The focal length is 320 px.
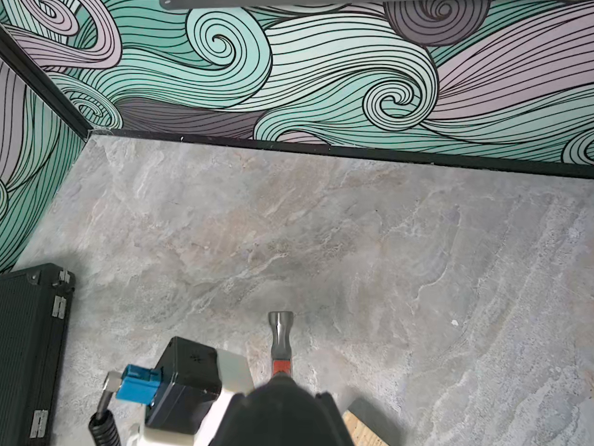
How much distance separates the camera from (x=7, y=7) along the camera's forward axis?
53.9 centimetres

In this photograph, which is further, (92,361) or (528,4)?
(92,361)

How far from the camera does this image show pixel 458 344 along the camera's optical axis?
45.2 centimetres

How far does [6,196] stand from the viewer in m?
0.629

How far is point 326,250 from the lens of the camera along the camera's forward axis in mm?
535

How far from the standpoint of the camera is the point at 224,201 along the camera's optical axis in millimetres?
605

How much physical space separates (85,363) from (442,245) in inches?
23.52

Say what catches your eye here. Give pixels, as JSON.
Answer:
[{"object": "black handle", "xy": [282, 367]}]

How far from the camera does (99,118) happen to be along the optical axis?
735mm

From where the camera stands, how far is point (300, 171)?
0.616m

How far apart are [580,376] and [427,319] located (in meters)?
0.183

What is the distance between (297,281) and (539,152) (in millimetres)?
456

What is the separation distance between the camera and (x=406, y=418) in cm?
41.7

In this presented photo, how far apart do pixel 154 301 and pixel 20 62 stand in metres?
0.541

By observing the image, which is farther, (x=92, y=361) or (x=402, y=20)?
(x=92, y=361)

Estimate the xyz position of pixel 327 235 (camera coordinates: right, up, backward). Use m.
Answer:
(0.051, -0.020, -0.549)

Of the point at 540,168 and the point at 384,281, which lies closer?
the point at 384,281

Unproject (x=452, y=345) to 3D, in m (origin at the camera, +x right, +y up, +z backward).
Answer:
(0.211, -0.157, -0.452)
